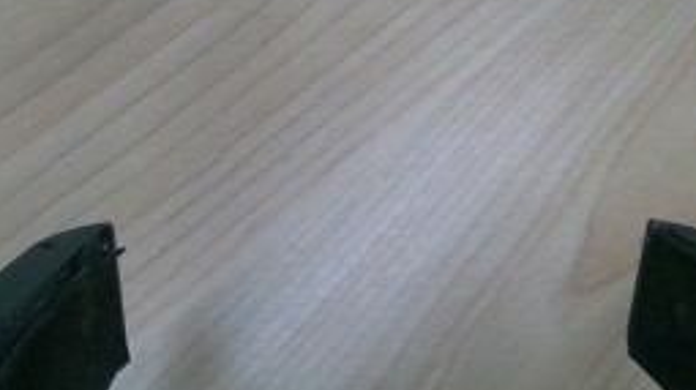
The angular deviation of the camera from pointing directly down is 23°.
